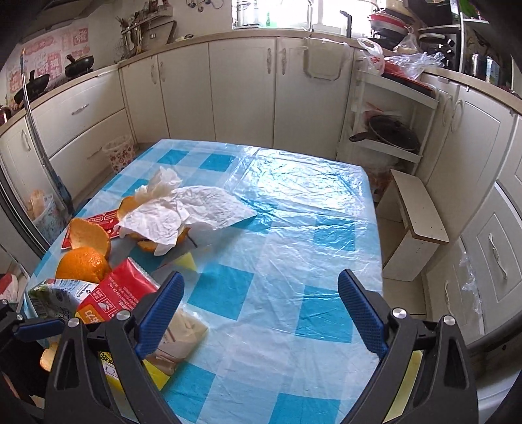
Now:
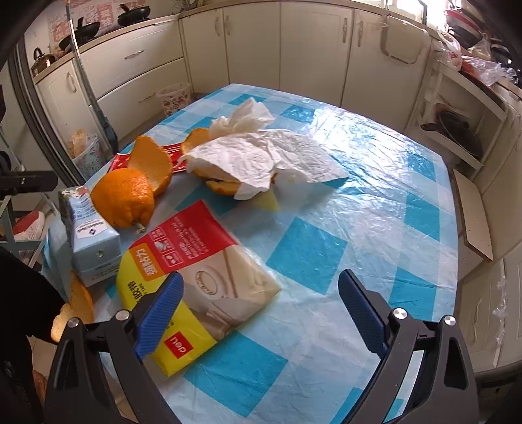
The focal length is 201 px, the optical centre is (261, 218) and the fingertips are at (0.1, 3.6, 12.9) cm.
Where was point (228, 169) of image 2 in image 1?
[145, 234]
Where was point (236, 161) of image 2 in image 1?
[151, 225]
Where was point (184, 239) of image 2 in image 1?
[121, 298]
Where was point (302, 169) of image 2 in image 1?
[209, 219]
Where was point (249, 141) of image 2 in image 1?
[163, 204]
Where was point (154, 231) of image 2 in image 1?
[94, 293]
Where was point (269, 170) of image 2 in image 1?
[177, 227]
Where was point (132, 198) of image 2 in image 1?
[93, 266]
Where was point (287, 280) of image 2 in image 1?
[204, 312]
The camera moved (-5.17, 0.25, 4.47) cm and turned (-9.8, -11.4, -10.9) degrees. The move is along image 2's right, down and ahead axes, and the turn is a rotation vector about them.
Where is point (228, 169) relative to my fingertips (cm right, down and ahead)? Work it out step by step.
Match in image 1: (145, 234)
Lens distortion: too large to triangulate
Estimated depth ≈ 15.0 cm
Right of the camera = (x - centre x) * depth / focal length = (228 - 261) * 15.0 / 201 = -2.5 cm
Down from the camera = (y - centre y) * depth / focal length = (169 - 218) * 15.0 / 201 = -3.7 cm
Offset = (right, down, depth) - fingertips = (-2.5, -3.7, 15.0) - (0.1, 3.6, 12.9) = (-2.6, -7.3, 2.1) cm
If I closed now, would that point be between the fingertips? no
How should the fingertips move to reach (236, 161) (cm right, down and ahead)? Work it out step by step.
Match in image 1: (151, 225)
Lens distortion: too large to triangulate
Estimated depth ≈ 15.8 cm
Right of the camera ≈ -2.0 cm
Down from the camera ≈ -4.7 cm
Offset = (right, down, depth) - fingertips = (-2.0, -4.7, 15.8) - (0.1, 3.6, 12.9) = (-2.1, -8.3, 2.9) cm
If I closed now, would that point be between the fingertips? no
